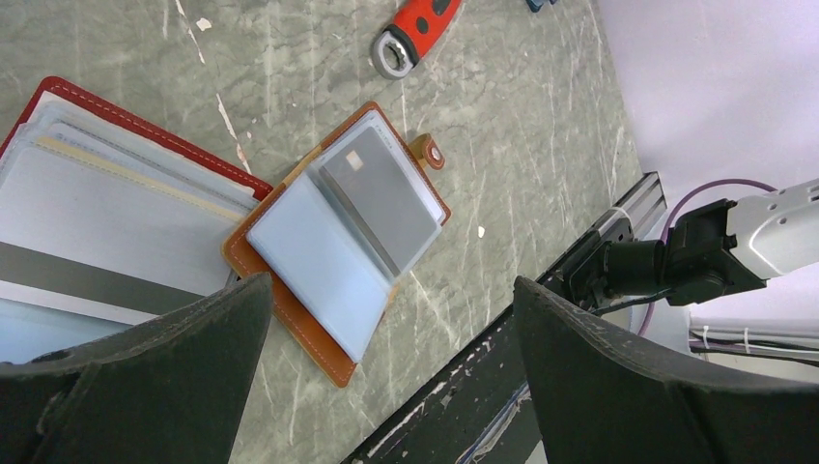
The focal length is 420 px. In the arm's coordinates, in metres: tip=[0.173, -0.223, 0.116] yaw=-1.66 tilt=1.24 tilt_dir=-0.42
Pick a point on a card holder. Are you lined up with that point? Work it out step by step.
Card holder: at (245, 261)
Going straight down, the gripper lands at: (290, 294)
Offset right in the picture ≈ -0.023 m
Offset up in the picture ≈ 0.014 m
Picture right, in the arm's axes = (cos(yaw), sin(yaw)) = (cos(-1.66), sin(-1.66)) = (-0.089, -0.996)
Picture up, in the arm's axes = (-sin(yaw), cos(yaw)) = (0.996, -0.089)
Move = offset right · picture right + offset up · picture up = -0.023 · (-0.089, -0.996) + 0.014 · (0.996, -0.089) = (0.016, 0.022) m
Target = tip + move = (0.173, -0.223) + (0.016, 0.022) = (0.189, -0.201) m
Distance to move = √(0.016² + 0.022²) = 0.027 m
Lined up (within 0.02 m)? 0.027 ≥ 0.02, so no
